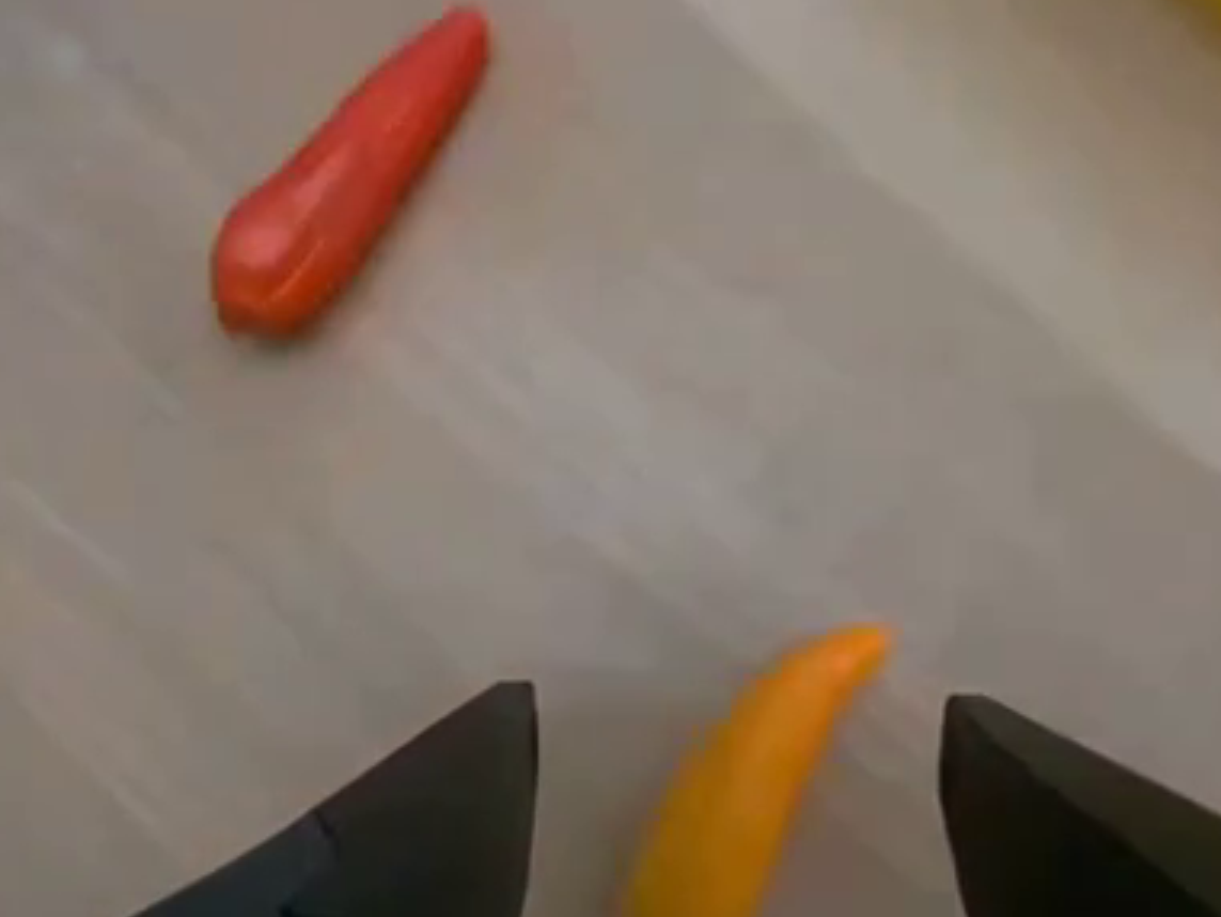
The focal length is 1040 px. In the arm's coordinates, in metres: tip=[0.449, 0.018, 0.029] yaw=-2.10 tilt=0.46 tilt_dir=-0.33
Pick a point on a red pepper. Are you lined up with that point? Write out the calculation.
Red pepper: pixel (344, 171)
Spot straight below the gripper: (750, 713)
Gap right in the image: about -0.055 m
Gap up in the image: about 0.073 m
Image right, in the arm's axes = (cos(yaw), sin(yaw)) = (cos(-2.10), sin(-2.10)) = (-0.505, -0.863)
Image up, in the arm's axes = (-sin(yaw), cos(yaw)) = (0.863, -0.505)
Move = gap right * image right + gap up * image up = -0.055 * (-0.505, -0.863) + 0.073 * (0.863, -0.505) = (0.091, 0.011) m
New position = tip + move = (0.449, 0.018) + (0.091, 0.011) = (0.540, 0.029) m
Length of the move = sqrt(0.091^2 + 0.011^2) = 0.092 m
Lined up (within 0.02 m)? 0.092 >= 0.02, so no
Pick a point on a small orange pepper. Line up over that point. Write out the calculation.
Small orange pepper: pixel (741, 809)
Spot straight below the gripper: (750, 713)
Gap right in the image: about -0.001 m
Gap up in the image: about -0.012 m
Image right, in the arm's axes = (cos(yaw), sin(yaw)) = (cos(-2.10), sin(-2.10)) = (-0.505, -0.863)
Image up, in the arm's axes = (-sin(yaw), cos(yaw)) = (0.863, -0.505)
Move = gap right * image right + gap up * image up = -0.001 * (-0.505, -0.863) + (-0.012) * (0.863, -0.505) = (-0.010, 0.007) m
New position = tip + move = (0.449, 0.018) + (-0.010, 0.007) = (0.439, 0.025) m
Length of the move = sqrt((-0.010)^2 + 0.007^2) = 0.012 m
Lined up before the move (within 0.02 m)? 0.012 < 0.02, so yes
